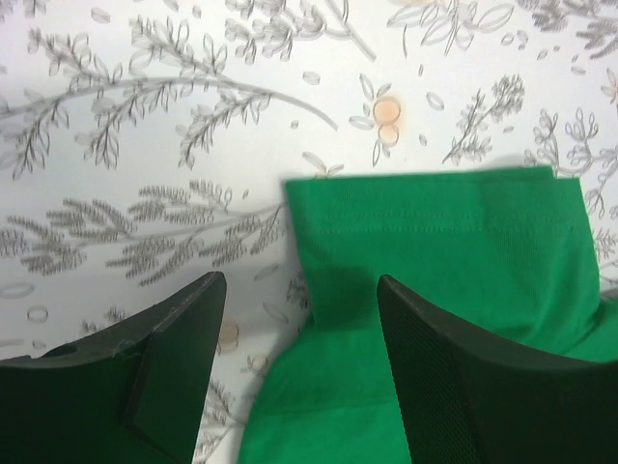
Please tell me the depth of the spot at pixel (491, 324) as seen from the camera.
Approximately 6.6 inches.
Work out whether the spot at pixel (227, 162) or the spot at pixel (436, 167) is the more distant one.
The spot at pixel (436, 167).
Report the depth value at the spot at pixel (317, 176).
Approximately 6.2 inches.
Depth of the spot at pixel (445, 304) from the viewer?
Approximately 6.6 inches.
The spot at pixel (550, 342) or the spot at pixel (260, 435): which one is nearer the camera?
The spot at pixel (260, 435).
